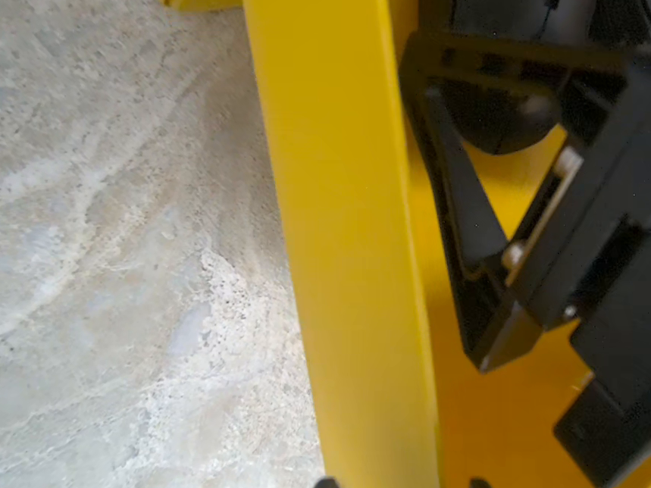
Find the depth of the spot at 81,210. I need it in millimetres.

approx. 182 mm

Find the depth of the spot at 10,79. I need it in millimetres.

approx. 171 mm

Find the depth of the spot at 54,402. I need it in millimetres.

approx. 183 mm

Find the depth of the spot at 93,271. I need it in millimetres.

approx. 184 mm

